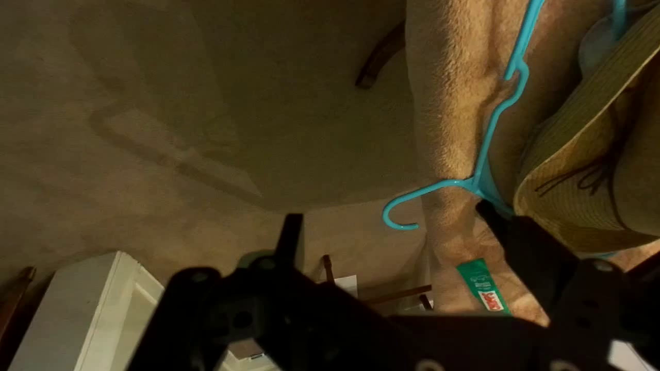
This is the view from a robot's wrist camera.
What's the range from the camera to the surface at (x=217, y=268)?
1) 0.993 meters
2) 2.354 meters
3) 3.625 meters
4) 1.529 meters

4

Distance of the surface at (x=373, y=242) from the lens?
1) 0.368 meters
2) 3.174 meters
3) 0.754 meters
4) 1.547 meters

4

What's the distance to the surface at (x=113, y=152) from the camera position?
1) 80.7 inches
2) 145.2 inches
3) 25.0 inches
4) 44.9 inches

4

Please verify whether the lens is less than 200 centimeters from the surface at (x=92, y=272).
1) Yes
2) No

1

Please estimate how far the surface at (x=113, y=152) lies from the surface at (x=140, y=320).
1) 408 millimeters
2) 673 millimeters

2

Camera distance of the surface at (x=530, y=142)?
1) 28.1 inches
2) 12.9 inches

2

